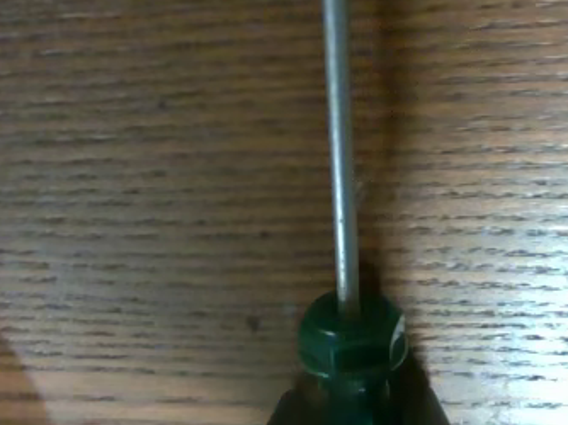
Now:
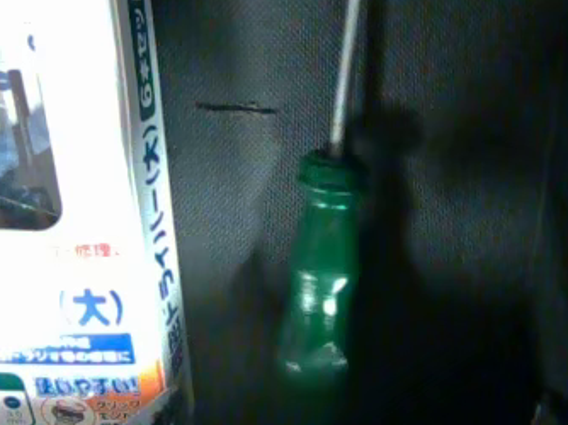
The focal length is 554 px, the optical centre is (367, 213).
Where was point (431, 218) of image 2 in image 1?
out of view
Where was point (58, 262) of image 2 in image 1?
out of view
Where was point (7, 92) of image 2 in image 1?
out of view
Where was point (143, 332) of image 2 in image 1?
out of view
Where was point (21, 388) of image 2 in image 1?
out of view
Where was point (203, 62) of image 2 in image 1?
out of view
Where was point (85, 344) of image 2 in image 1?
out of view
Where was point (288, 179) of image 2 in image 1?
out of view
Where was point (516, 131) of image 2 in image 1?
out of view
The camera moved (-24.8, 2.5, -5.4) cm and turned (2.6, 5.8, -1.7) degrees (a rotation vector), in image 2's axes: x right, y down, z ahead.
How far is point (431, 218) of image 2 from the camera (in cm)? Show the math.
In image 1: out of view, so can't triangulate
Depth by eye ≈ 13.7 cm
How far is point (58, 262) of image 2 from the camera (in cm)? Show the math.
In image 1: out of view, so can't triangulate
Depth by eye ≈ 11.4 cm
